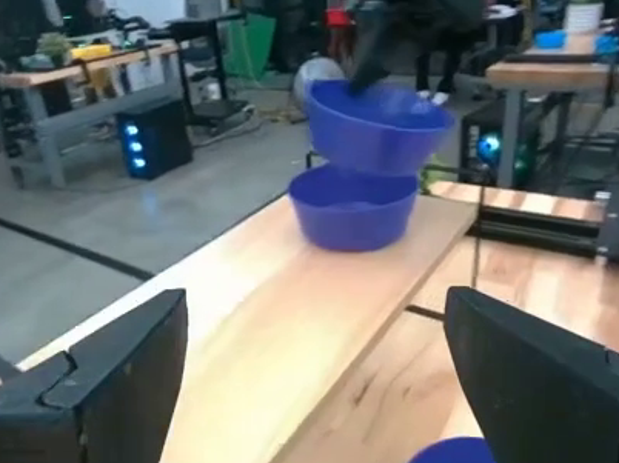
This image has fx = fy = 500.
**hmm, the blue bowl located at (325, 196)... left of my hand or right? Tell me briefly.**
Hmm, right.

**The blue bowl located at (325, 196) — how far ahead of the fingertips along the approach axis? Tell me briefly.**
About 15.0in along the axis.

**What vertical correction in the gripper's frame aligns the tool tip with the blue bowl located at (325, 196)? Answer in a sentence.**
It's 3.4in down in the gripper's frame.

